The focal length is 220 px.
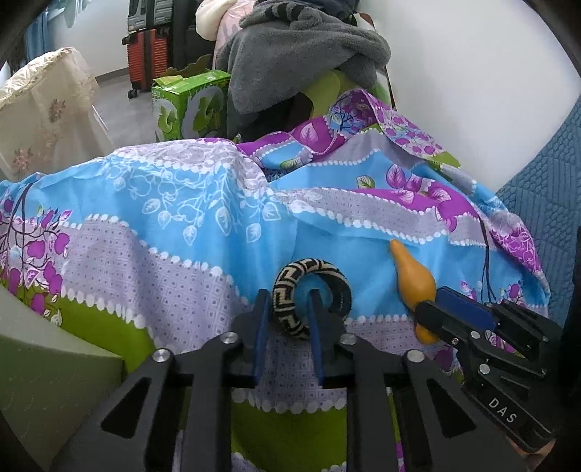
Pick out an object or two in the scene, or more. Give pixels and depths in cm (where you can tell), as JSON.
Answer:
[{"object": "flowered cloth", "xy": [182, 218], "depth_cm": 14.0}, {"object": "black-and-tan patterned bangle", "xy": [312, 269]}, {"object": "orange gourd-shaped pendant", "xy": [414, 276], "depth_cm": 14.1}, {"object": "green carton", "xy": [189, 105], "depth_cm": 40.1}, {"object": "pale green box", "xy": [55, 363]}]

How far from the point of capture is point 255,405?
0.288 feet

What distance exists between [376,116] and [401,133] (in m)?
0.057

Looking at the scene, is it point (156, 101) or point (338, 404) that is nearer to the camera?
point (338, 404)

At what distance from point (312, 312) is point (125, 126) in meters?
1.213

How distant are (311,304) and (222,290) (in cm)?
4.5

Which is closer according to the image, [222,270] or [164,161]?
[222,270]

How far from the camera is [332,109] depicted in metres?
0.384

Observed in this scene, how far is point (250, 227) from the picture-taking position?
0.140 m

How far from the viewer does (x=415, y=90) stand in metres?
0.418

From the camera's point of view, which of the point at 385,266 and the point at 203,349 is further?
the point at 385,266

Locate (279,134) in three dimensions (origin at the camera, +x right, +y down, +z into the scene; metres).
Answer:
(-0.018, -0.219, 0.430)

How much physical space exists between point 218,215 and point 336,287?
0.084 m

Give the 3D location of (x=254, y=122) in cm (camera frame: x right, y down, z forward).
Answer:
(-7.7, -26.7, 45.7)

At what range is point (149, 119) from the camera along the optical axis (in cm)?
82.5

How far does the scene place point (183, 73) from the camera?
398 mm

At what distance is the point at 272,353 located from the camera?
0.110 m

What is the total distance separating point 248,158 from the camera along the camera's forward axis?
0.603 ft
